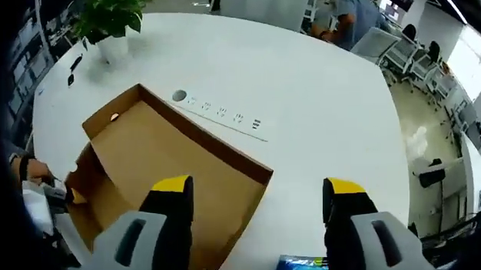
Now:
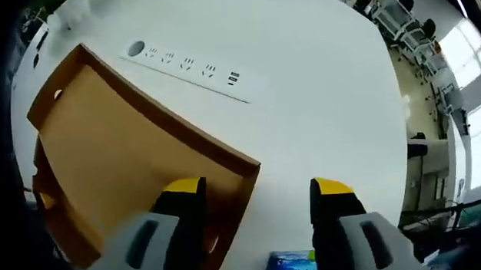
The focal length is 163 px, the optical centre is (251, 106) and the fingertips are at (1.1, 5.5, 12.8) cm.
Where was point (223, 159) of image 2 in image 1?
[251, 172]
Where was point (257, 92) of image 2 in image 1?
[274, 133]
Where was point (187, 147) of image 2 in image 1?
[225, 164]
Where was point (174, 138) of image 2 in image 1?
[216, 157]
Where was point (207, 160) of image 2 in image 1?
[240, 173]
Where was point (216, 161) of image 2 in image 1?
[246, 174]
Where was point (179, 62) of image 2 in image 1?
[215, 110]
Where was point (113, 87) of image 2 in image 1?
[171, 121]
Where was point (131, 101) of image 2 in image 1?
[185, 131]
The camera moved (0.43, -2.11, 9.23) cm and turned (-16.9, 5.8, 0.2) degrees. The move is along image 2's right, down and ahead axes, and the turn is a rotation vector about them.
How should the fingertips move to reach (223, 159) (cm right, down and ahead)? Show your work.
Match in image 1: (251, 172)
Lens distortion: too large to triangulate
Estimated depth ~ 14.2 cm
Right of the camera ~ -2.6 cm
Down from the camera ~ 4.8 cm
Offset = (right, down, depth) - fingertips = (-2.6, 4.8, 14.2) - (1.1, 5.5, 12.8) = (-3.7, -0.7, 1.4) cm
Between the fingers? maybe
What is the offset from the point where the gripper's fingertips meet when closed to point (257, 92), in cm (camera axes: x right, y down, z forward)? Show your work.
Match in image 1: (274, 133)
Lens distortion: small
With the camera's turn undone = (274, 133) rotated by (16.9, -5.8, -0.2) degrees = (257, 84)
Parallax in y = 84 - 92 = -8 px, too small to triangulate
Estimated depth ~ 25.8 cm
Right of the camera ~ 1.1 cm
Down from the camera ~ -2.2 cm
Offset = (right, down, depth) - fingertips = (1.1, -2.2, 25.8) - (1.1, 5.5, 12.8) = (0.0, -7.7, 13.0) cm
Between the fingers? no
